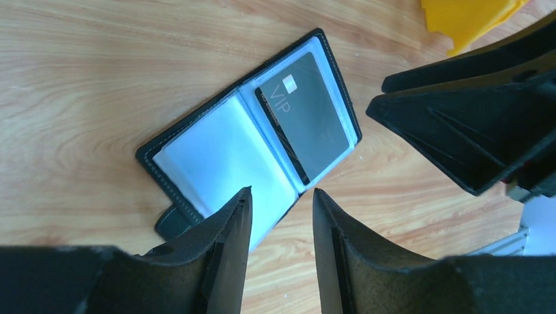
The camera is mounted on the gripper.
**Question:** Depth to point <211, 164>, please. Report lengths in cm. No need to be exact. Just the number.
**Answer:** 18

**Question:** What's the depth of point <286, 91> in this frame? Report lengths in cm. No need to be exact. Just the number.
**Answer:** 20

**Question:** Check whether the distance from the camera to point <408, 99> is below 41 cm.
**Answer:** yes

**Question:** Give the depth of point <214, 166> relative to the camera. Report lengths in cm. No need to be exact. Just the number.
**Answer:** 18

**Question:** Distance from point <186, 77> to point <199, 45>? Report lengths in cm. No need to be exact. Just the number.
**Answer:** 2

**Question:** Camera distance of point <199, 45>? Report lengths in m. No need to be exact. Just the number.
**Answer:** 0.18

